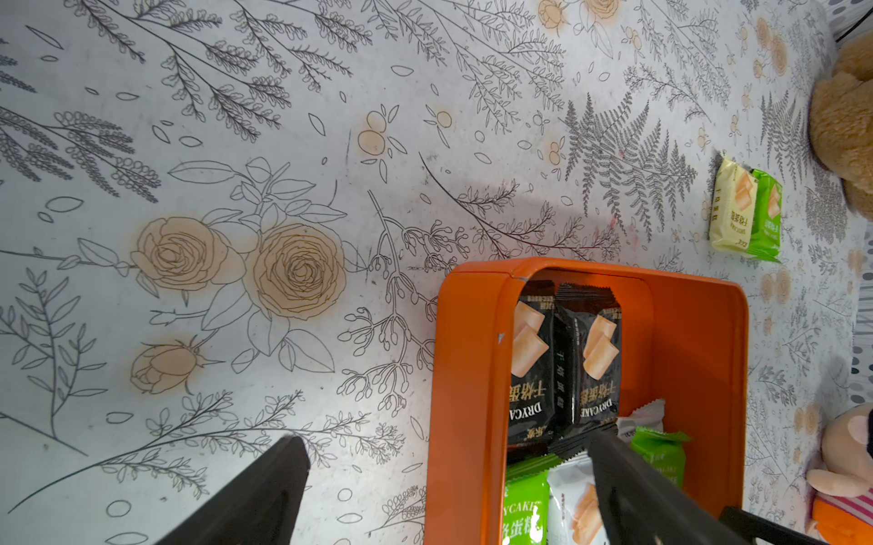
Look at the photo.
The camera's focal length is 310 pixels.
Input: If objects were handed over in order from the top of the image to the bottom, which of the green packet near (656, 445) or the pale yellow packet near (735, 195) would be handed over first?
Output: The pale yellow packet
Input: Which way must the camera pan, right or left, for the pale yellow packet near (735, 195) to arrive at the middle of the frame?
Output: Right
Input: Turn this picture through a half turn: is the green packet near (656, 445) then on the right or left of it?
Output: Left
